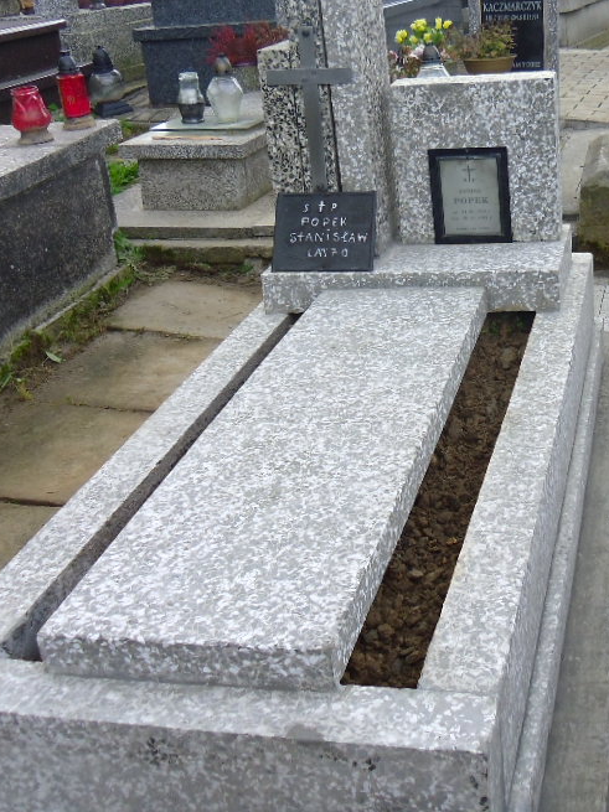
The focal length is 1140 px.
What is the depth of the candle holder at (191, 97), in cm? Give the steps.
Edges: (184, 71), (195, 123)
Actual size ≈ 22.7 cm
Size in the image = sqrt((195 - 184)^2 + (123 - 71)^2) = 53 px
Depth = focal length * actual size / size in the image = 1140 * 22.7 / 53 = 488.3 cm
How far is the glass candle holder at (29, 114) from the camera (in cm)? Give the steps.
Edges: (31, 84), (31, 144)
Actual size ≈ 21.3 cm
Size in the image = 144 - 84 = 60 px
Depth = focal length * actual size / size in the image = 1140 * 21.3 / 60 = 404.7 cm
